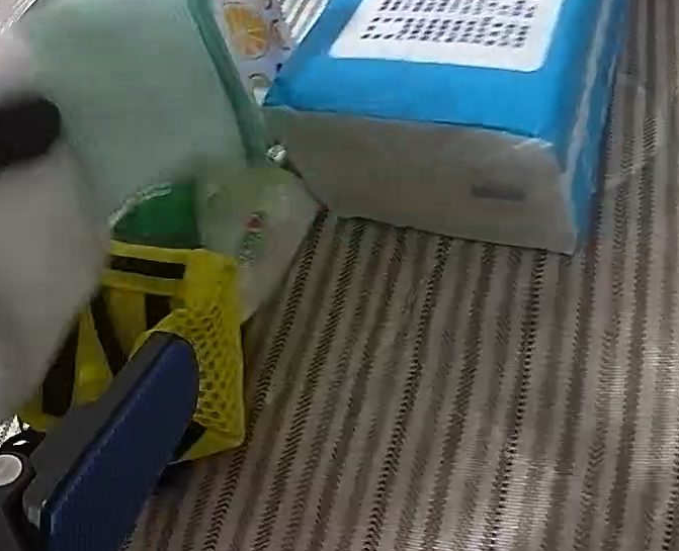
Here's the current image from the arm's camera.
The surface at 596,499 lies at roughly 0.147 m from the camera.
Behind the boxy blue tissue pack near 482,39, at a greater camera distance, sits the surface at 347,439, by 0.027 m.
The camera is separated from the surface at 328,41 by 0.179 m.
